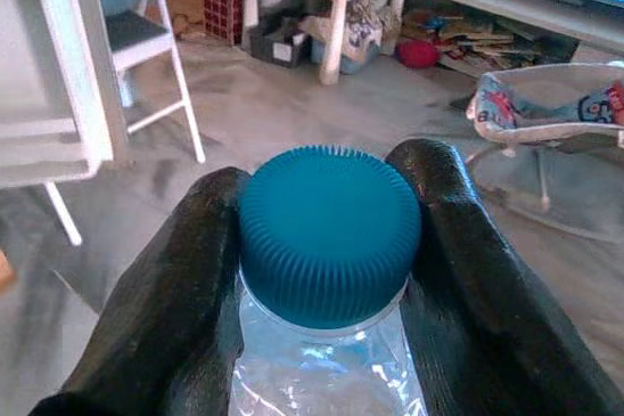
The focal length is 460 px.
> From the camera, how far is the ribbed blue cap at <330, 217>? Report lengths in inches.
2.9 in.
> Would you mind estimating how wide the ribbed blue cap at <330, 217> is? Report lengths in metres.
0.028 m.
